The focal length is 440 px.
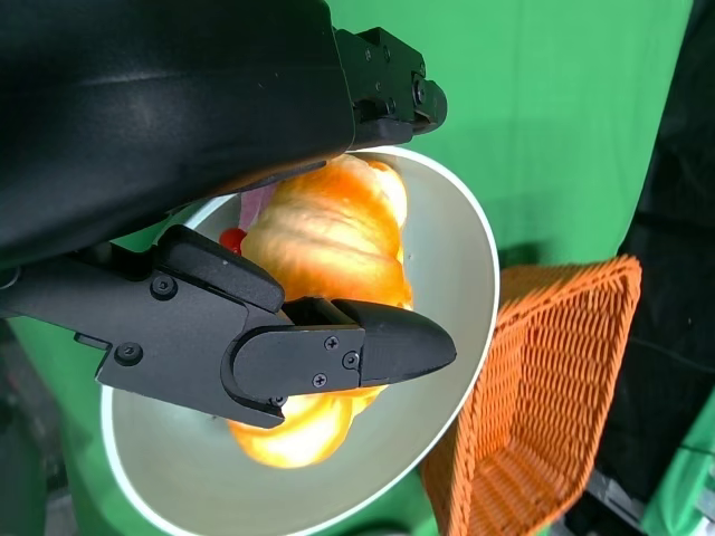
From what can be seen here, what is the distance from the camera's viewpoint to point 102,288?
0.090m

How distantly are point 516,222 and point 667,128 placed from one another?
516 mm

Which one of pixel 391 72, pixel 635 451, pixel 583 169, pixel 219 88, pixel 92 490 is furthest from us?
pixel 635 451

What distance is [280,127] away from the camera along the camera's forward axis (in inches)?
3.25

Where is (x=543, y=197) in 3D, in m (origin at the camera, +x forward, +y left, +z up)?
(0.394, -0.161, 0.065)

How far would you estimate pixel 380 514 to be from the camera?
42.0 centimetres

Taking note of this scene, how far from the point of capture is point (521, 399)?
47.1cm

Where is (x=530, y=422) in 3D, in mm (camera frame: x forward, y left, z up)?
(473, -179, -167)

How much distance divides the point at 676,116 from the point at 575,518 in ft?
3.749

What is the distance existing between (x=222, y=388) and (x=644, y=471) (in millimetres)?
1074

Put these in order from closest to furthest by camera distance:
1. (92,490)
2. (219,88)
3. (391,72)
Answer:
(219,88) < (391,72) < (92,490)

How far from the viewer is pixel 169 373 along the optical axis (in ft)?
0.332

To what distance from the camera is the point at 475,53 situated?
304 millimetres

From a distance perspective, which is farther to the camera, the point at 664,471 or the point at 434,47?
the point at 664,471

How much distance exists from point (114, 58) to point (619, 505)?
4.017 ft

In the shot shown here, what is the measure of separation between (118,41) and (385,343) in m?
0.097

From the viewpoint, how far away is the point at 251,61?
77 millimetres

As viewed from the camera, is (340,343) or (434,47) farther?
(434,47)

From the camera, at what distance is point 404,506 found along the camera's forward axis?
438 millimetres

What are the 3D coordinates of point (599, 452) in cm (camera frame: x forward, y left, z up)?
(98.1, -53.0, -41.6)

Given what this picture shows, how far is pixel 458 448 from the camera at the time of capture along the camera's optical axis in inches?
12.30

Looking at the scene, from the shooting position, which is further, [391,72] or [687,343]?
[687,343]
